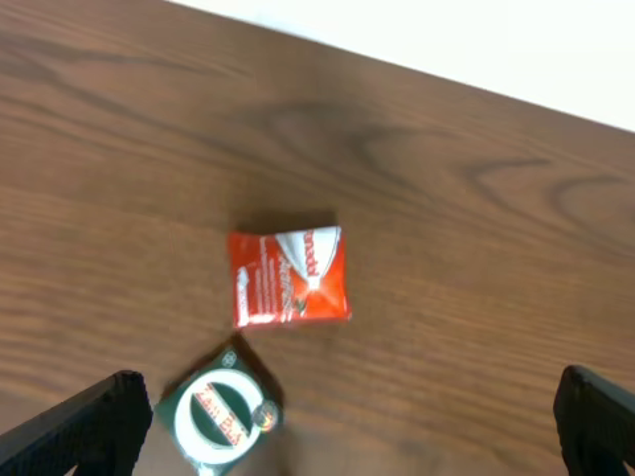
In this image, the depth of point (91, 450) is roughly 7.8 centimetres.
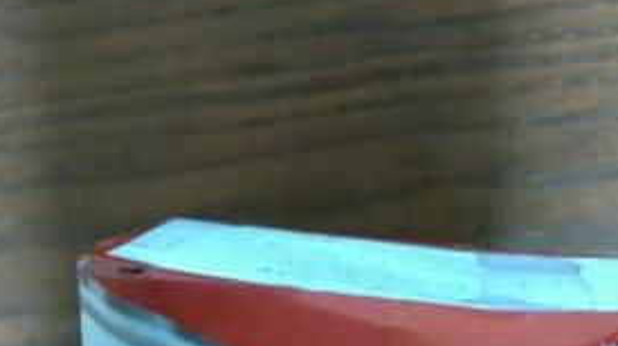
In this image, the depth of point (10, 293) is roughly 14.2 centimetres.
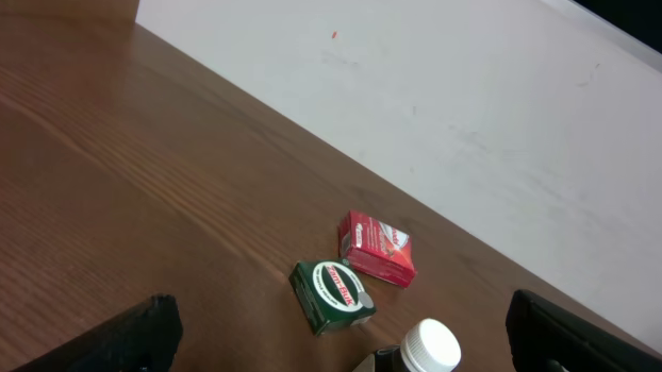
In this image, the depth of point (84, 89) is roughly 42.0 centimetres.
